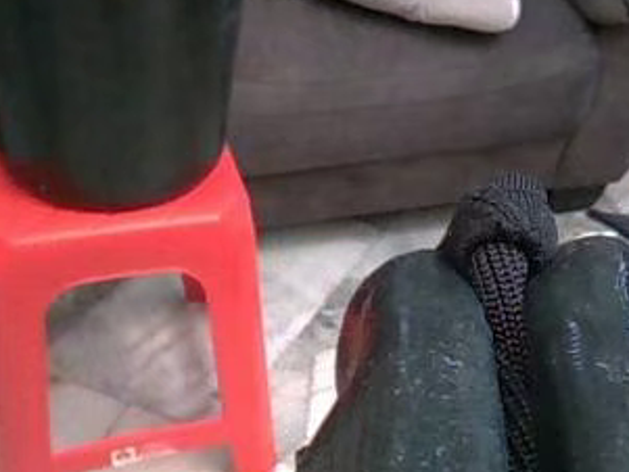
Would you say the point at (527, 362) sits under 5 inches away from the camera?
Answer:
yep
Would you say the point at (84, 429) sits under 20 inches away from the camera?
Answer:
nope
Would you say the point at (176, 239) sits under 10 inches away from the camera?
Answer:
nope
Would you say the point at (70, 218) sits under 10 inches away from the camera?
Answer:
nope
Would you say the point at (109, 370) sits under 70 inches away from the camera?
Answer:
yep
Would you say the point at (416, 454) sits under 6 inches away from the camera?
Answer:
yep
